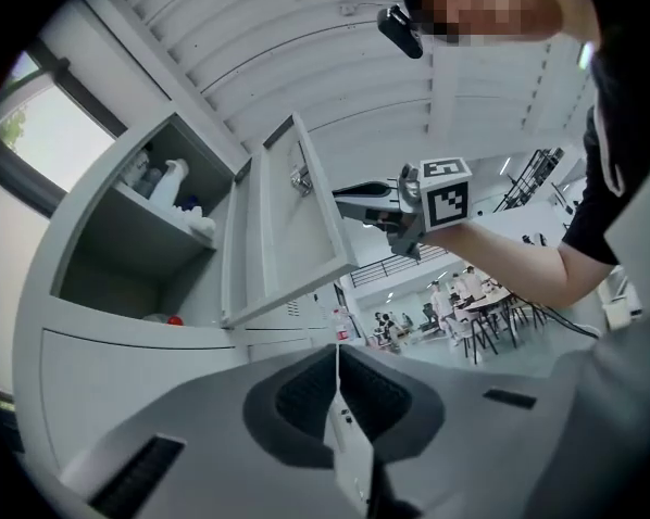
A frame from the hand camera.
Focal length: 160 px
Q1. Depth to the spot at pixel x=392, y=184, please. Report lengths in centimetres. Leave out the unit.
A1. 23

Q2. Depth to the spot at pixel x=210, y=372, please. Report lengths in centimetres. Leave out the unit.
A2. 18

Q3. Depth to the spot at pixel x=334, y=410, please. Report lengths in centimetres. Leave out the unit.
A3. 41

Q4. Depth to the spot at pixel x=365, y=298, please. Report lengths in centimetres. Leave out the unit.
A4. 608

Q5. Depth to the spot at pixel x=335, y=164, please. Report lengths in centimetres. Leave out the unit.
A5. 158

